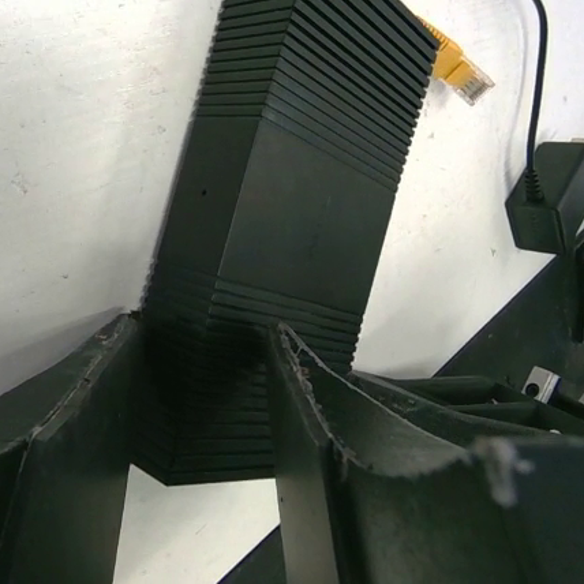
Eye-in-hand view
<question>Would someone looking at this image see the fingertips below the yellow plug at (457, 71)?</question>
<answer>Yes.</answer>
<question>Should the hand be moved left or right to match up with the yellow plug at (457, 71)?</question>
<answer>Right.</answer>
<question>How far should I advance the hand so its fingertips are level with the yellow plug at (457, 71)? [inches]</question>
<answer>4.5 in.</answer>
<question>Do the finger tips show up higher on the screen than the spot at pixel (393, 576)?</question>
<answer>Yes.</answer>
